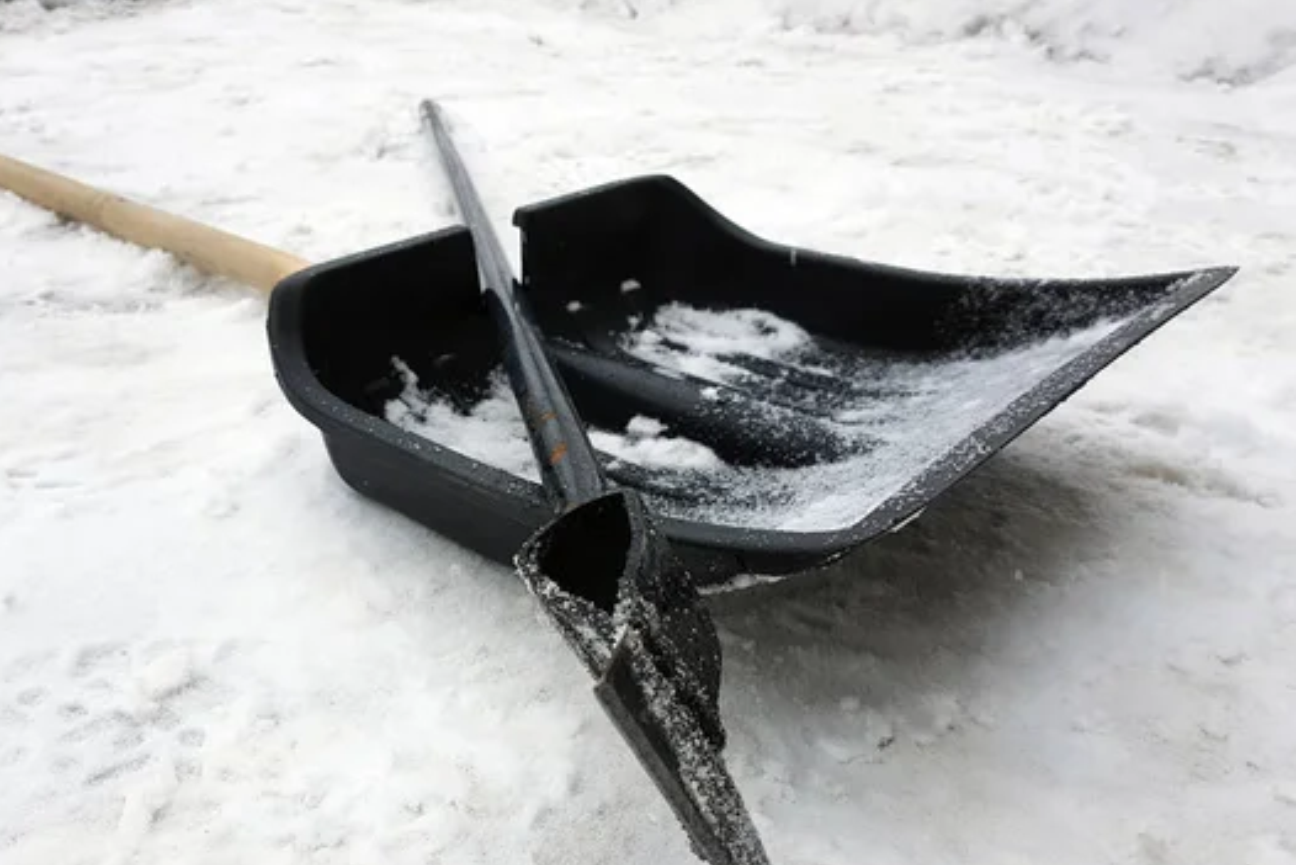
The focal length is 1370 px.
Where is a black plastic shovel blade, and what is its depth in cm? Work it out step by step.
Position in the image: (664, 370)
Edge pixels: (279, 370), (1203, 296)
Apparent size = √((1203 - 279)² + (370 - 296)²) = 927 px
Real size ≈ 47.0 cm
Depth = focal length × real size / apparent size = 1370 × 47.0 / 927 = 69.5 cm
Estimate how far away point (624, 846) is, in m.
0.490
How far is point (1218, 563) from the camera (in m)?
0.599
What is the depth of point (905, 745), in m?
0.517
